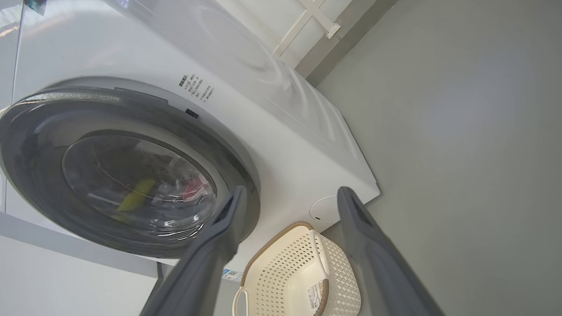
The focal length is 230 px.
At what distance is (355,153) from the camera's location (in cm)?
57.5

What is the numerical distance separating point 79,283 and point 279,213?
157.3 centimetres

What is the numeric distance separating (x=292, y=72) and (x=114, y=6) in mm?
441

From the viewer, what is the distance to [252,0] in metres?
0.949

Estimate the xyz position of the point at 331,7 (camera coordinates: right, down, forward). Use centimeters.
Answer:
(23.0, -68.9, 102.3)

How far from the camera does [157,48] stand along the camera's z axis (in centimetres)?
29.8

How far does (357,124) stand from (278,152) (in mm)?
407

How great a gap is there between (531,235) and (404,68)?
53.3 centimetres

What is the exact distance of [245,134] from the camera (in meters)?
0.391

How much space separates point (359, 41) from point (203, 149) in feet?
2.882

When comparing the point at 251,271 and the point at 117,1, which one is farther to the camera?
the point at 251,271

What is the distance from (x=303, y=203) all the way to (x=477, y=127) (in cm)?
38.3

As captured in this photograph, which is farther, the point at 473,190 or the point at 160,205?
the point at 160,205

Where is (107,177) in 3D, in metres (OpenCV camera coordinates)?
(-0.394, 0.045, 0.519)

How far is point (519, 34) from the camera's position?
441 millimetres

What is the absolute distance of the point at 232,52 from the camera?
428 millimetres

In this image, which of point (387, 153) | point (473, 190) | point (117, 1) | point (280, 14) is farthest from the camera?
point (280, 14)

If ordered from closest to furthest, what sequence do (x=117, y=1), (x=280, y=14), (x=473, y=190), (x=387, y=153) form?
(x=117, y=1), (x=473, y=190), (x=387, y=153), (x=280, y=14)

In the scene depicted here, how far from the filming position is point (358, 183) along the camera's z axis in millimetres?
487

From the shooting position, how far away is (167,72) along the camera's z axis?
319 mm

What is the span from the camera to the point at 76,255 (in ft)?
4.343

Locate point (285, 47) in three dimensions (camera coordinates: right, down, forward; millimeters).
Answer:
(21, -508, 1040)

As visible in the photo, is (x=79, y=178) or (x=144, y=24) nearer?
(x=144, y=24)
